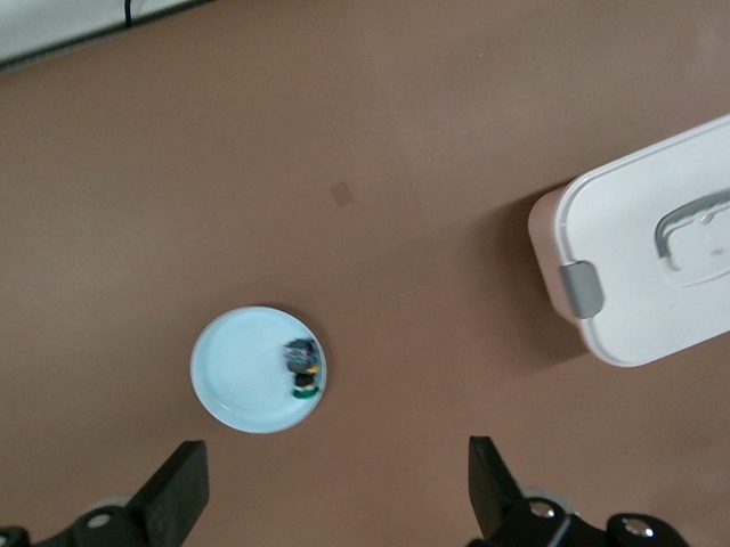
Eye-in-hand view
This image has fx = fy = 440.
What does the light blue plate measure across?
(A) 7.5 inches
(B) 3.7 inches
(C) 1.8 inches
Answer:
A
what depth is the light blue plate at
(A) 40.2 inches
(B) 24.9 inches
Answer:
B
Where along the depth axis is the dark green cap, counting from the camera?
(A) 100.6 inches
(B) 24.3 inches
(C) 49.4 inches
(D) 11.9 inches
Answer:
B
